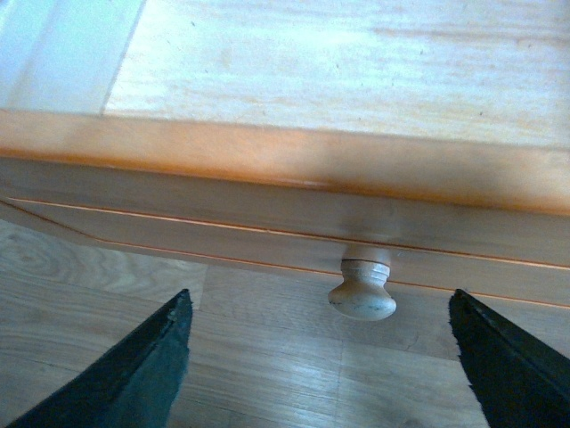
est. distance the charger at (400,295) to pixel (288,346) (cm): charger not found
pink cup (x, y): pink cup not visible
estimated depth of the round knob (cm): 12.2
